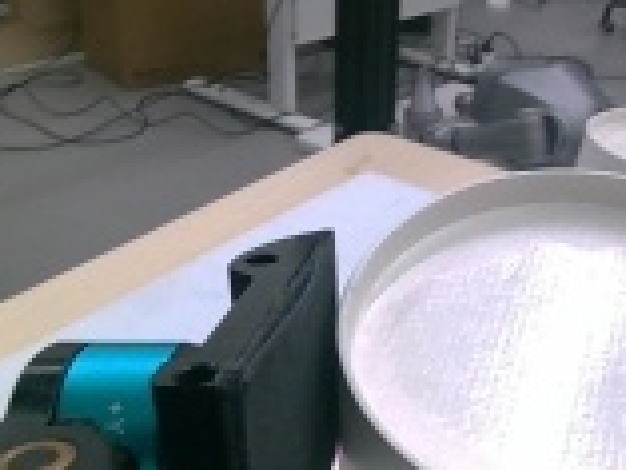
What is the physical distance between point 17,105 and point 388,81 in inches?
54.33

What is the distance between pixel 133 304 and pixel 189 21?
2308mm

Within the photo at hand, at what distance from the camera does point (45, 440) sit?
3.01 inches

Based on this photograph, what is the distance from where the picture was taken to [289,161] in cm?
226.3

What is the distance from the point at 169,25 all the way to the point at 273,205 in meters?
2.166

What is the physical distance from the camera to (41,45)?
2.886 meters

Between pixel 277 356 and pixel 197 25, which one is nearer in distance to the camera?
pixel 277 356

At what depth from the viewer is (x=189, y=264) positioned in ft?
1.881

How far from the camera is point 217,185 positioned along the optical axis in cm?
214.0

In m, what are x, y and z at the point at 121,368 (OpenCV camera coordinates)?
(-0.017, 0.013, 0.086)

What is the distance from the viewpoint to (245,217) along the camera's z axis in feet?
2.088

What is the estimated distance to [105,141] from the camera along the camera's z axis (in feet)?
7.770

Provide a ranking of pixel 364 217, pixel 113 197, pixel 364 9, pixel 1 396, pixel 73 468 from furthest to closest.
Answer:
pixel 113 197 → pixel 364 9 → pixel 364 217 → pixel 1 396 → pixel 73 468

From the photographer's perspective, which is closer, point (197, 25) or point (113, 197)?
point (113, 197)

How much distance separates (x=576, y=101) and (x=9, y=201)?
1300 mm

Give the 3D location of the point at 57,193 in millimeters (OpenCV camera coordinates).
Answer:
(-552, -89, 2106)

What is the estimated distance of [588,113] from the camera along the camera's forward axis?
6.648 feet
